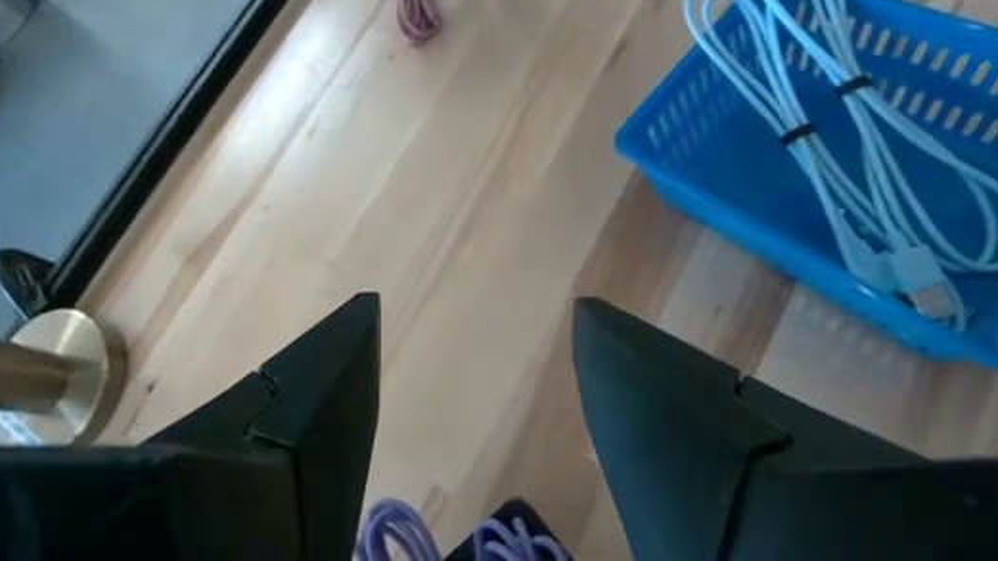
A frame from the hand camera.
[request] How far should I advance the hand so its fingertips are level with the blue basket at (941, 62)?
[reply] approx. 16 cm
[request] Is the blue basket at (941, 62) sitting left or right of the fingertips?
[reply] right
